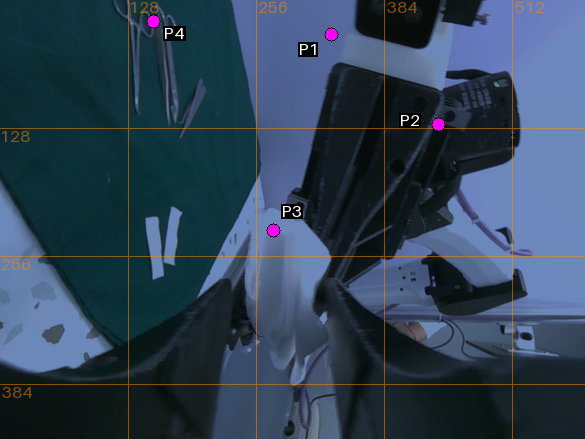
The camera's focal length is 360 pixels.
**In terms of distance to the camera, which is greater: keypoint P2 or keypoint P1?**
keypoint P1

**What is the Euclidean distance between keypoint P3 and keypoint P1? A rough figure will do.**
70 centimeters

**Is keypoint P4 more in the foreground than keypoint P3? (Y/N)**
N

